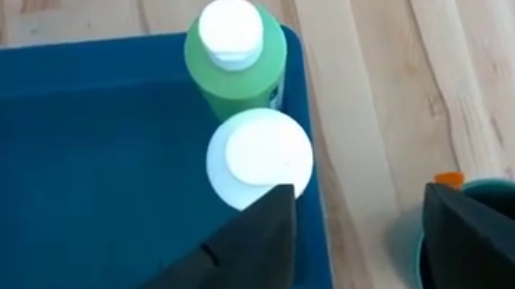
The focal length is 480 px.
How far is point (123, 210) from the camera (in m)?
0.343
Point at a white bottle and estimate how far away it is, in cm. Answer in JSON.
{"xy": [260, 153], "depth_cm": 19.6}
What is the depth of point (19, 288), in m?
0.327
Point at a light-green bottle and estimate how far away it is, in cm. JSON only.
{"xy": [234, 44], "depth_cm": 20.3}
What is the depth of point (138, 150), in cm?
35.2
